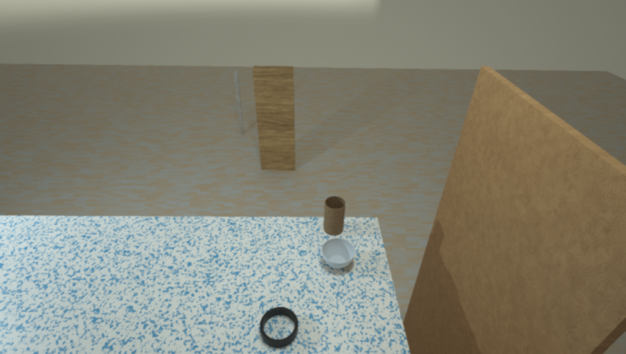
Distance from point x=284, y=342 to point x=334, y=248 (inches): 12.5
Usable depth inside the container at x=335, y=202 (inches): 4.1
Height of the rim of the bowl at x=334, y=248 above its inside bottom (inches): 1.9
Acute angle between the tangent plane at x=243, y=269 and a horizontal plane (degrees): 0
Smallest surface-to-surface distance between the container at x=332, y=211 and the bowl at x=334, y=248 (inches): 2.3
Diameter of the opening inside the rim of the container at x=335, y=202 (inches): 2.4
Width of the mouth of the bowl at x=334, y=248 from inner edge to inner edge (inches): 3.6
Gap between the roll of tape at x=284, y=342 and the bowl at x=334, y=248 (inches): 6.6
